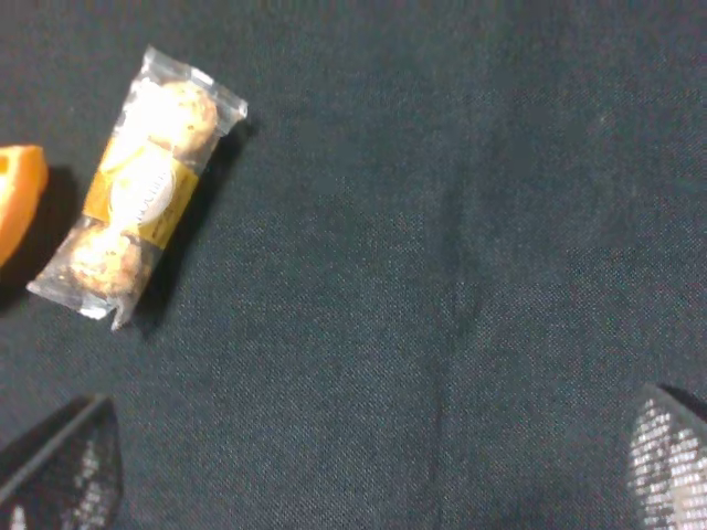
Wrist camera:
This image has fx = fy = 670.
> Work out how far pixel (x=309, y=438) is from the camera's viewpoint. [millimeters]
around 358 mm
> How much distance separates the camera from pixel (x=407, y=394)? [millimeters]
around 365 mm
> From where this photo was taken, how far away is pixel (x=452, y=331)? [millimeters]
around 371 mm
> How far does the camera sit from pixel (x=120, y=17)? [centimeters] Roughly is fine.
around 37 cm
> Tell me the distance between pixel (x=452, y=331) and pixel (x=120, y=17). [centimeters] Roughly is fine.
around 25 cm
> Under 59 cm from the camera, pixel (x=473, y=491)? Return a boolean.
true
